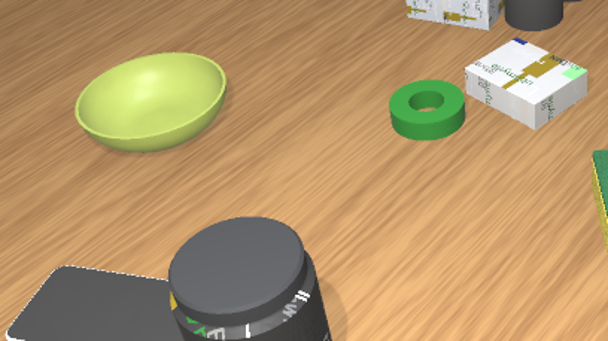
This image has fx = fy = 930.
(1) How far back from the lens is the phone at <105, 320>?
Solution: It's 69.9cm away.
(2) Say which is more distant from the camera: the surface at <245, 52> or the surface at <152, 279>.
Solution: The surface at <245, 52> lies farther out.
(3) Which lies at a shorter distance from the camera: the surface at <158, 335> or the surface at <255, 282>?
Solution: Going with the surface at <255, 282>.
(4) Work out how far the phone at <105, 320> is from the surface at <464, 323>.
Solution: Close to 25.9cm.
(5) From the camera, how far is the surface at <349, 295>?
Solution: 68.5cm, roughly.
(6) So how far away from us is the surface at <352, 262> in this picture?
Solution: It's roughly 71.1cm from the lens.
